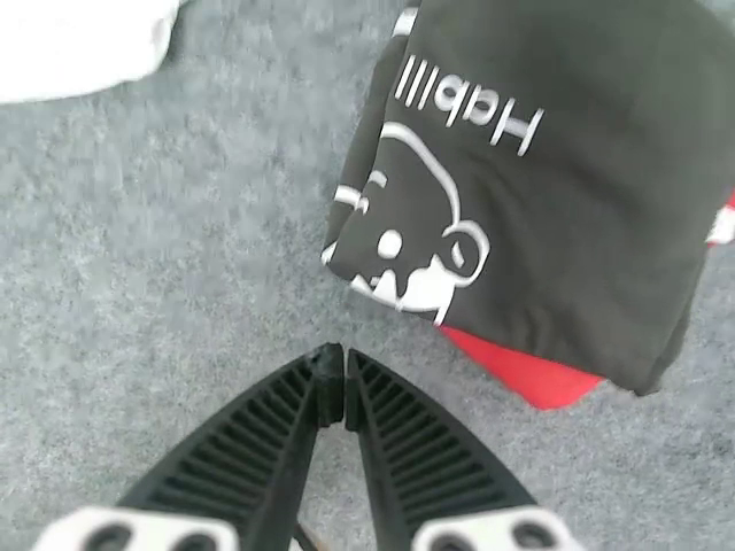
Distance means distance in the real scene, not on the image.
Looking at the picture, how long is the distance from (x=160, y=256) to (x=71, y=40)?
10.7 centimetres

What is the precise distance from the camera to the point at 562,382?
25.4 centimetres

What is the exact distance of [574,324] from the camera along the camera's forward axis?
0.227 m

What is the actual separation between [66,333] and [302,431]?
0.670 feet

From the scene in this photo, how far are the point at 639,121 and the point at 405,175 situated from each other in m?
0.099

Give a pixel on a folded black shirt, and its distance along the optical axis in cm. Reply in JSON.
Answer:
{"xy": [552, 172], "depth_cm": 22.7}

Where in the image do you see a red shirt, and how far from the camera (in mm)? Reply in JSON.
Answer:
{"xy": [523, 378], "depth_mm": 257}

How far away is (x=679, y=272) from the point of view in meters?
0.219

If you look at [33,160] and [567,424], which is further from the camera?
[567,424]

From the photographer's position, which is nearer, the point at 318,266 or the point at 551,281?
the point at 551,281

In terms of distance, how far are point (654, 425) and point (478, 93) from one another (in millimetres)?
211

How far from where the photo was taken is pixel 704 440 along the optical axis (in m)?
0.299

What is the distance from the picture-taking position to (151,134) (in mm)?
252

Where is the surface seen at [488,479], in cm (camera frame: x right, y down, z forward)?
(2.0, 3.4, 8.5)

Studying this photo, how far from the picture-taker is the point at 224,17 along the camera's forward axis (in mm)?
250

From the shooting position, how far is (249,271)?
10.37 inches

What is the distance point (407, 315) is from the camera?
27.4 cm

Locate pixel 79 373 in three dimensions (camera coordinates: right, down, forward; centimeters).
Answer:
(-14.2, 5.1, 26.1)
